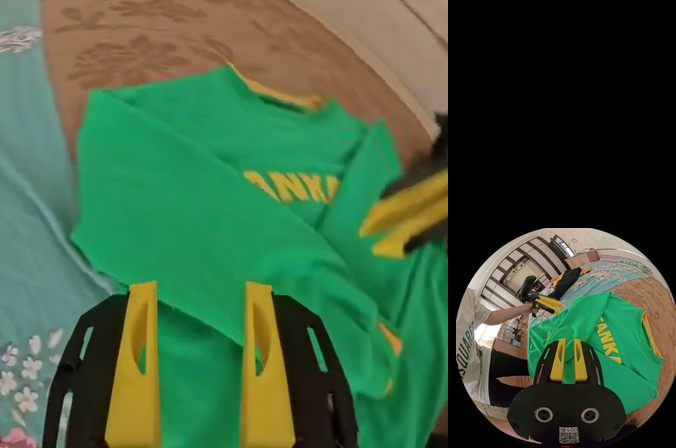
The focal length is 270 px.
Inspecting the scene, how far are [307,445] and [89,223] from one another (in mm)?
260

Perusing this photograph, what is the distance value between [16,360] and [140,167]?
0.240 m

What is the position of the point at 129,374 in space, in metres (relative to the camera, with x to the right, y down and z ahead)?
(-0.029, 0.044, 0.068)

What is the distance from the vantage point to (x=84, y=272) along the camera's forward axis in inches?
9.11

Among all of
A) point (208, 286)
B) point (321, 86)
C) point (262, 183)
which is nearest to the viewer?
point (208, 286)

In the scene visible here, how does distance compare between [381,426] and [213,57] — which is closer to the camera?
[381,426]

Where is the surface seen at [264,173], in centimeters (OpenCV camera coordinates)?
(5.4, -7.0, 36.3)

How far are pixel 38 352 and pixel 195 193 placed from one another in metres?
0.231

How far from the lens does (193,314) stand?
0.772 ft

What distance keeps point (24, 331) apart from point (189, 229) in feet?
0.639

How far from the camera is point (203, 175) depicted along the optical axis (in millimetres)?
321

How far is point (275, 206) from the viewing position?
32.9 centimetres

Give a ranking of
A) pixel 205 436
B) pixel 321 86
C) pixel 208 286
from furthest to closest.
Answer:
pixel 321 86 > pixel 208 286 > pixel 205 436

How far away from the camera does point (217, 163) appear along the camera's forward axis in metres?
0.333

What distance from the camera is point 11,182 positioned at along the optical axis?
24.9 cm

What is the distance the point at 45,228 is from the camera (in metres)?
0.240

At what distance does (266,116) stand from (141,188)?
0.248 meters

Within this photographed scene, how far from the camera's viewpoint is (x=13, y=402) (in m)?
0.153

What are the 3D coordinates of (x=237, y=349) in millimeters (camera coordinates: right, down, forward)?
(14, 118, 234)

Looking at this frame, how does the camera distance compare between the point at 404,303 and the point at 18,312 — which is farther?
the point at 404,303

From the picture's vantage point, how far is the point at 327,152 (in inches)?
16.98

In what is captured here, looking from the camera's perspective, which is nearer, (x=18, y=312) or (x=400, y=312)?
(x=18, y=312)

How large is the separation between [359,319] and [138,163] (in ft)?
1.013
